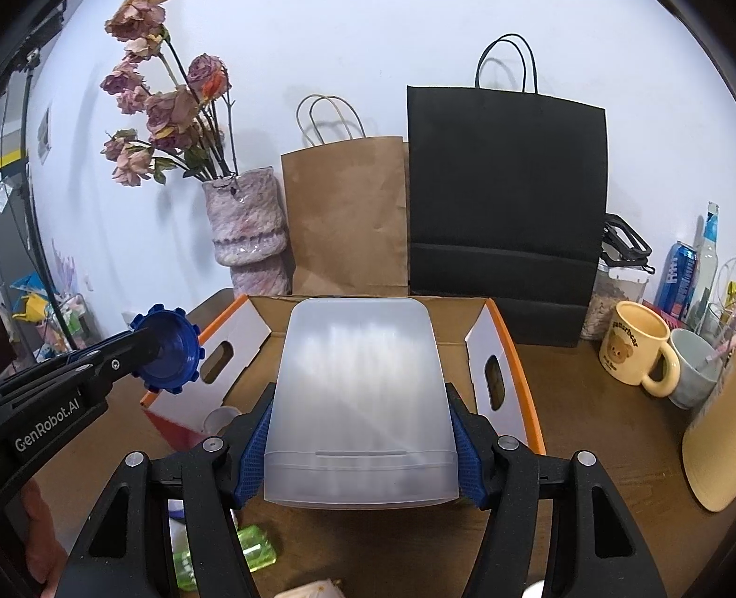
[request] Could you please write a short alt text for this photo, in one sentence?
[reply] A gripper holds a translucent plastic container in front of an open cardboard box on a brown table.
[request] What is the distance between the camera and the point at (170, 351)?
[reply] 14 cm
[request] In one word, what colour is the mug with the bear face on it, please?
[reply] yellow
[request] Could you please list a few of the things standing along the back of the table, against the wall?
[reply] flower vase, two paper bags
